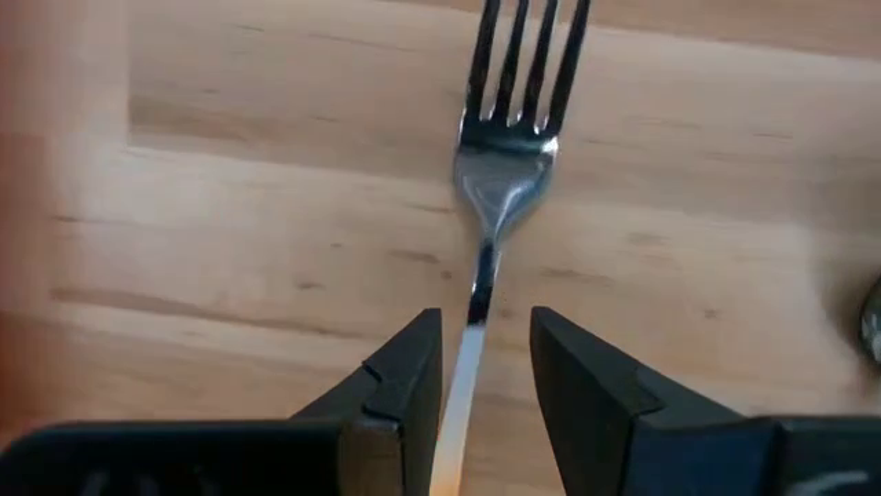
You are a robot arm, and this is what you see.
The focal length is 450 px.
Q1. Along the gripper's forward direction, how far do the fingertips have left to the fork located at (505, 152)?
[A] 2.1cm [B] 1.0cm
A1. A

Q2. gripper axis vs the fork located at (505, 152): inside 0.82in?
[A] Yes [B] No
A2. B

